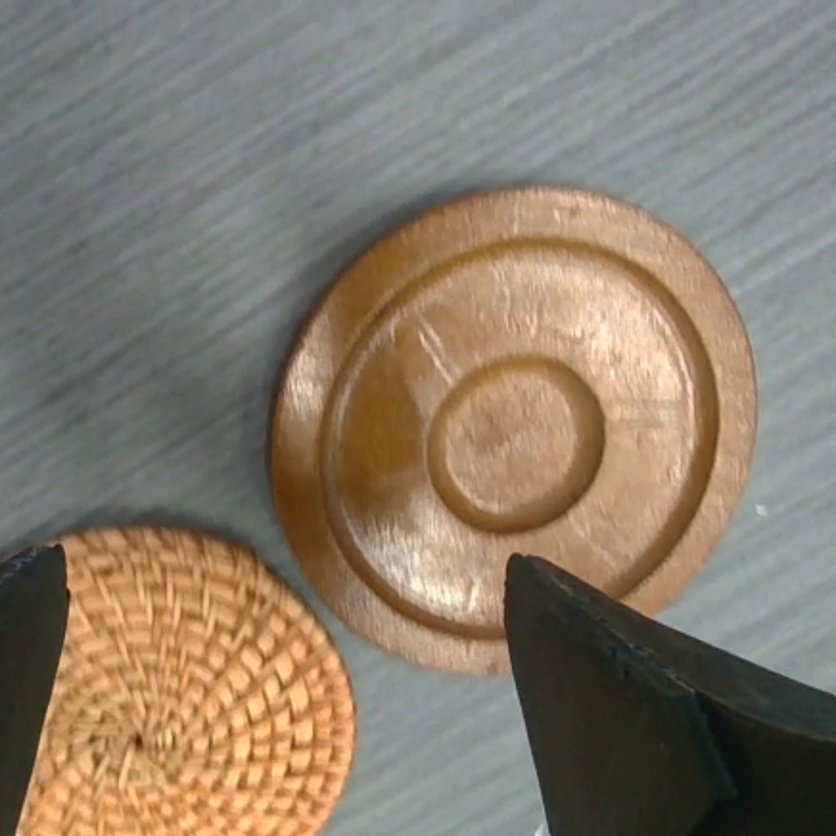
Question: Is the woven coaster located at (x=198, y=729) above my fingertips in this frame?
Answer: no

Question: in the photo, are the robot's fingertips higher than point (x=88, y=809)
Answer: yes

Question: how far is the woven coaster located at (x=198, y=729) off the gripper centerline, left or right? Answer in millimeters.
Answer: left 21 millimeters

